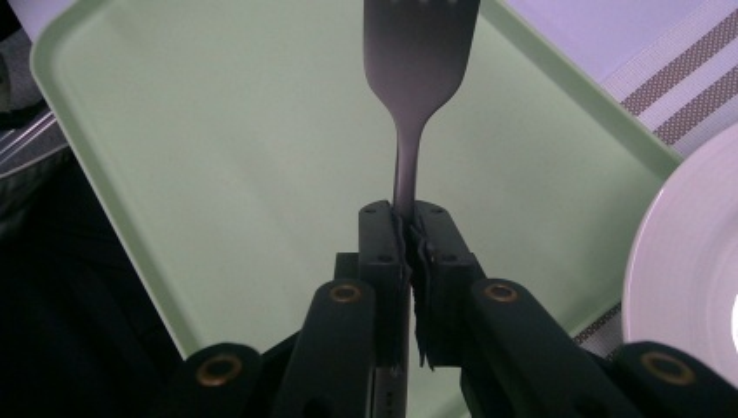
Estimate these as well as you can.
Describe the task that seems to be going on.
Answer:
The gripper is holding a fork over a green tray, apparently picking it up or setting it down.
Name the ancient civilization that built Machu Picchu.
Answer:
The Inca
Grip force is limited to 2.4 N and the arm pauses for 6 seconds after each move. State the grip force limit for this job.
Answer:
2.4 N
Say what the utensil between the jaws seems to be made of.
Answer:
Metal
Tell me how far into the scene the plate located at (x=695, y=262) sits, measured from the camera.
Answer:
It's about 163 mm away.
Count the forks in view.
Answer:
One
